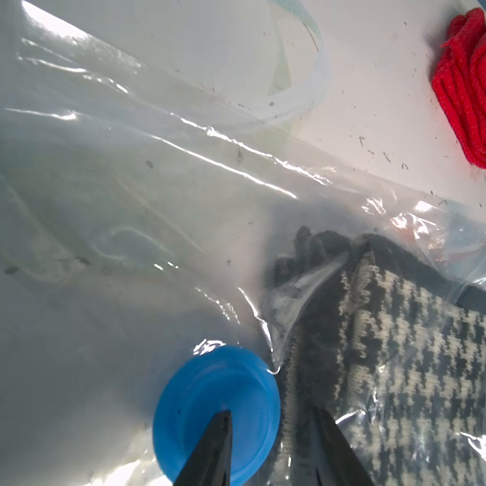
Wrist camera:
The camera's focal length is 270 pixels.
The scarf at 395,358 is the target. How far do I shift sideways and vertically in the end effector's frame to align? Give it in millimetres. 68 mm to the right and 29 mm down.
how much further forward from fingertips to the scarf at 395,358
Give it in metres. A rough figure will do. 0.05 m.
